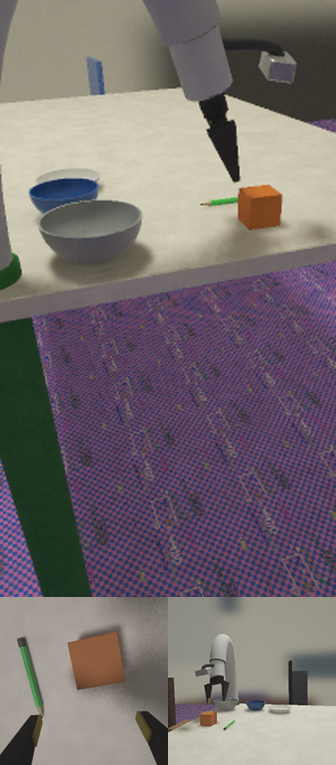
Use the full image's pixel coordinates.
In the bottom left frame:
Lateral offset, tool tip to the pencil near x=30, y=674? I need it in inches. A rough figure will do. 3 left
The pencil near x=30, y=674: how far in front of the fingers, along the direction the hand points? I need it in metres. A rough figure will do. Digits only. 0.09
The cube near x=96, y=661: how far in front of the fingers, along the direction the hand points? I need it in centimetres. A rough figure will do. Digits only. 4
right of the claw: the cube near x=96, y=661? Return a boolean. true
